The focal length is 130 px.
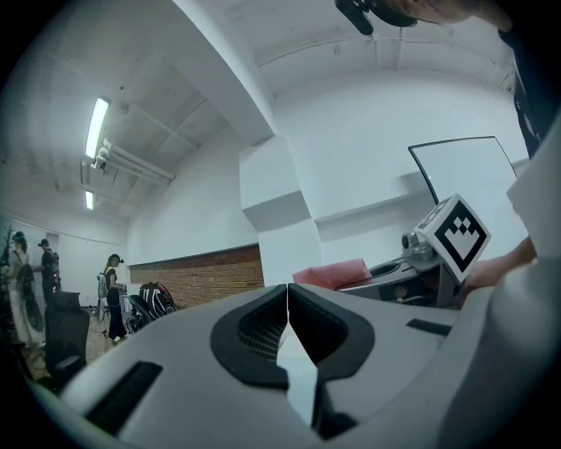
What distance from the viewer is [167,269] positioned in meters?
1.763

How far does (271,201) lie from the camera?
2.669ft

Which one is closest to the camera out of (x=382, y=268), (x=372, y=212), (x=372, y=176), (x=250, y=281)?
(x=382, y=268)

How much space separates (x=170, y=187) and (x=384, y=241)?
299.1 centimetres

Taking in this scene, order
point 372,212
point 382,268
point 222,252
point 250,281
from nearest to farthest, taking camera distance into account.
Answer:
point 382,268 → point 372,212 → point 250,281 → point 222,252

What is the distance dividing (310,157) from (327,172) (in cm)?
19.3

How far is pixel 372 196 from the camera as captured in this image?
0.754 meters

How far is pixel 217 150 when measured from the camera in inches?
60.95

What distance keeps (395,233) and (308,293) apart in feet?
3.472

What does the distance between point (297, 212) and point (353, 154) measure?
616 mm

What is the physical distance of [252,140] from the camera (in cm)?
93.7

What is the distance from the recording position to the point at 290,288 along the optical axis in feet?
0.329

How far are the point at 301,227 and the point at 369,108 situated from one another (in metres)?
1.271

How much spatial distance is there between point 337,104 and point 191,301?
110.21 inches

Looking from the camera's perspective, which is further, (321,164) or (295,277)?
(321,164)

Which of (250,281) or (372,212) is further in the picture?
(250,281)

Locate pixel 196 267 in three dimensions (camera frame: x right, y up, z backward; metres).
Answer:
(-1.030, -0.529, -1.476)

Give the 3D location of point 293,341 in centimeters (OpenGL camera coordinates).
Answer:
(7.4, -69.7, -64.9)

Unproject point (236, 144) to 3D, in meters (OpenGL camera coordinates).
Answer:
(-0.534, 0.951, -1.418)

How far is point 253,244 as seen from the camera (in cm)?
107.9

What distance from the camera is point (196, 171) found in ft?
5.386

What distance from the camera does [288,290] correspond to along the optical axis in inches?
4.00
